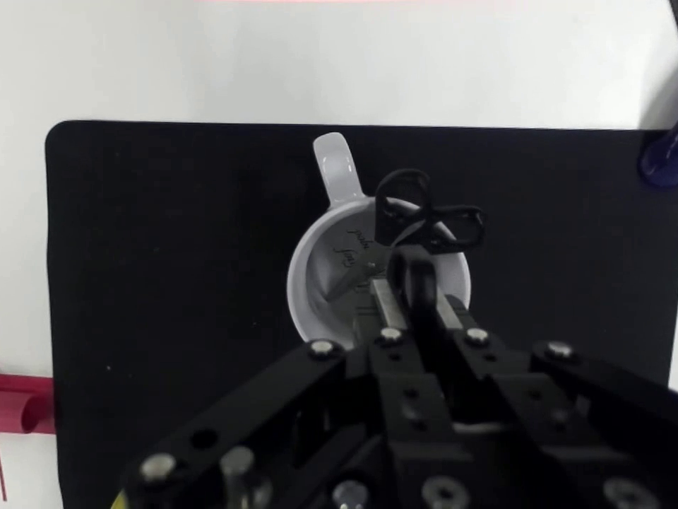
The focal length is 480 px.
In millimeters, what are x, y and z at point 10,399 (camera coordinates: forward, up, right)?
(323, -101, -228)

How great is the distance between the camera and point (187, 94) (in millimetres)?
318

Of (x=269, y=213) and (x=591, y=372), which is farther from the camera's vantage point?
(x=269, y=213)

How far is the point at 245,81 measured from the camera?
0.317 metres

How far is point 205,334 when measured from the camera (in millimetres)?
337

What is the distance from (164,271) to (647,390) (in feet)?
0.957

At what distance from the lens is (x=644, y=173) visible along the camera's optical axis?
325mm

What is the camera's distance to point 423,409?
0.091 m

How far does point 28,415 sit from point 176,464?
1.060 ft

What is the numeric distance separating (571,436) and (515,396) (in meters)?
0.013

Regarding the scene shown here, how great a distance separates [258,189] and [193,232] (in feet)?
0.178

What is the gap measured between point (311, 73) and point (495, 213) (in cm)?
15.4

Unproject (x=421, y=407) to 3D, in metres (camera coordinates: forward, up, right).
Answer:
(0.092, -0.029, 0.016)

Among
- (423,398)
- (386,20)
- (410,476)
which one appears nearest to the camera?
(410,476)

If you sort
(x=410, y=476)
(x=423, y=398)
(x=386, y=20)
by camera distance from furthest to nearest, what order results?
(x=386, y=20)
(x=423, y=398)
(x=410, y=476)

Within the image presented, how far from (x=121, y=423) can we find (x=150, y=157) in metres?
0.193

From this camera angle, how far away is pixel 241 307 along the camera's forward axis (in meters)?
0.335

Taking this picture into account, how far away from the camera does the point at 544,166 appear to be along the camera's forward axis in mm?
327

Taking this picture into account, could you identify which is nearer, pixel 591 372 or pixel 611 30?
pixel 591 372

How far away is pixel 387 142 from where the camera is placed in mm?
323

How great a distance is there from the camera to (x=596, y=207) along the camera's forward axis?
331 mm

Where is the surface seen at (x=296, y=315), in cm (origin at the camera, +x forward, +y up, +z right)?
(23.5, -3.0, -2.1)

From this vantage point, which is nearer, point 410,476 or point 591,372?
point 410,476
